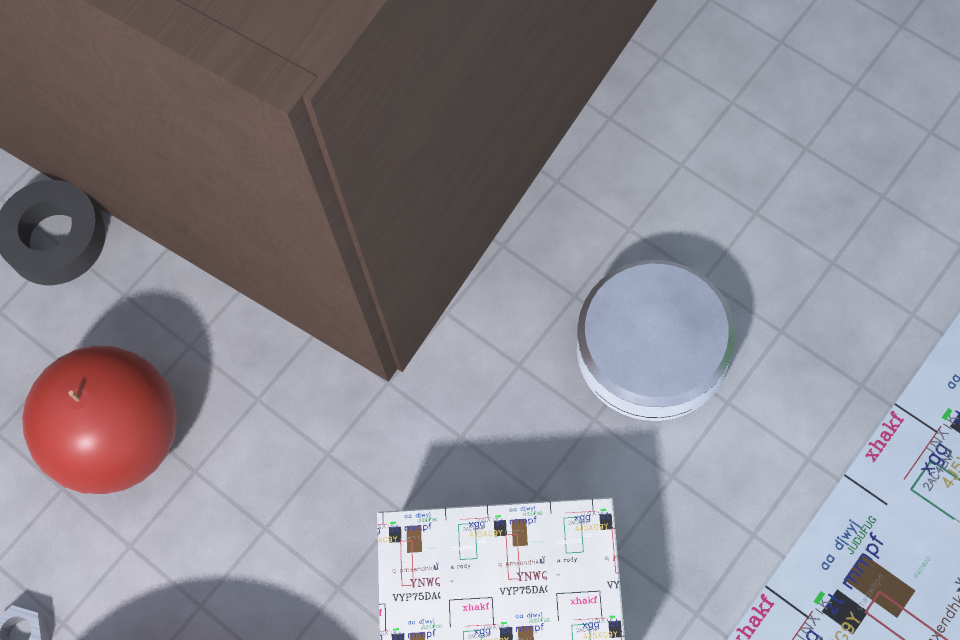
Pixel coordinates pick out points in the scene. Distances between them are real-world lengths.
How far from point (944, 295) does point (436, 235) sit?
0.968 feet

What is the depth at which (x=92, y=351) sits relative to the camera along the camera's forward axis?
0.700 m

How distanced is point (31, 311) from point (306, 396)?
0.174m

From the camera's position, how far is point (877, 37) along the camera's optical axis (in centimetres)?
81.3

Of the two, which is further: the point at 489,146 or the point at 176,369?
the point at 176,369

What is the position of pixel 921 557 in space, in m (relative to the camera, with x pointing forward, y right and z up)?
(1.531, 0.509, -0.274)

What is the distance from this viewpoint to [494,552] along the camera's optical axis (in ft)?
2.136

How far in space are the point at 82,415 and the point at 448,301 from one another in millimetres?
211

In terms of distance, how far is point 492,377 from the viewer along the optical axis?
748 mm

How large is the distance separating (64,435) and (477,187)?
247mm

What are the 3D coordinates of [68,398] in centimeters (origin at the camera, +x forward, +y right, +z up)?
(67.9, -21.0, -4.0)

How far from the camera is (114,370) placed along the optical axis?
0.689 metres

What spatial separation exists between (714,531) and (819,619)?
87.4 centimetres

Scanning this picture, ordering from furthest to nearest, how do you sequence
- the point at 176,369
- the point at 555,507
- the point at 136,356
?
the point at 176,369 → the point at 136,356 → the point at 555,507

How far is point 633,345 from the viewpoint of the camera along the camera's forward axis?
713 mm

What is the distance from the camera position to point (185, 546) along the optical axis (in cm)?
72.3

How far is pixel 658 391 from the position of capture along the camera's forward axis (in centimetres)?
70.3

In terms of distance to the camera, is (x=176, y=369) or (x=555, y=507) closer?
(x=555, y=507)

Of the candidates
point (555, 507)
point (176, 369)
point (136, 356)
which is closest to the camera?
point (555, 507)

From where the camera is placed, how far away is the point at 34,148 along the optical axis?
29.99 inches

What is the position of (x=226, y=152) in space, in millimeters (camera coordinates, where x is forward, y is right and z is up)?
(551, -105, 69)

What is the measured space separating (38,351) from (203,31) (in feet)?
1.139

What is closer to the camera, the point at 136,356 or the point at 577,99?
the point at 136,356
